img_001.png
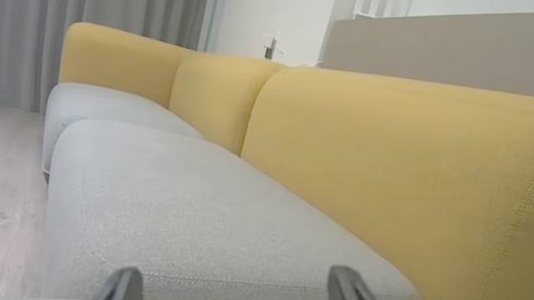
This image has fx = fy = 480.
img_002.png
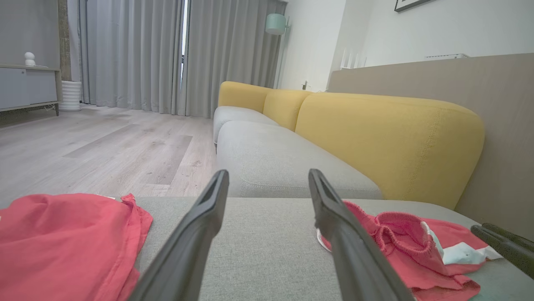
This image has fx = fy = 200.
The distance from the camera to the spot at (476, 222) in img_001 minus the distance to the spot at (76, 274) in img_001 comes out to 0.21 meters.
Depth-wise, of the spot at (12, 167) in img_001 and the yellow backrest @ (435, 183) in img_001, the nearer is the yellow backrest @ (435, 183) in img_001.
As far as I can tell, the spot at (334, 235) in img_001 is 0.87 meters from the camera.
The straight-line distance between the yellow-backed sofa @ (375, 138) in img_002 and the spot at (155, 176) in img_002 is 1.20 meters.
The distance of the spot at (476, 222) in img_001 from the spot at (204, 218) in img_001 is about 0.43 meters.
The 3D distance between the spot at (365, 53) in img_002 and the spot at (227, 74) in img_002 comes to 2.21 meters.
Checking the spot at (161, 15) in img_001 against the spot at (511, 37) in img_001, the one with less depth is the spot at (511, 37) in img_001.
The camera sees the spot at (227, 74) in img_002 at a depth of 3.33 meters.
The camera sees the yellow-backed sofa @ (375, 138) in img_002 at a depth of 0.86 meters.
